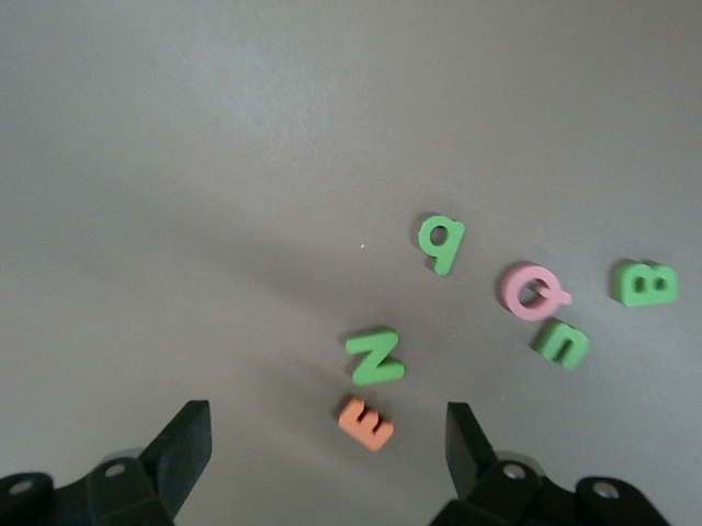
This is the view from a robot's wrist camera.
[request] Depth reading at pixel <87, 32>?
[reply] 23.3cm
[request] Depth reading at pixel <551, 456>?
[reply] 27.4cm
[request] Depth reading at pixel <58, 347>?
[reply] 26.3cm
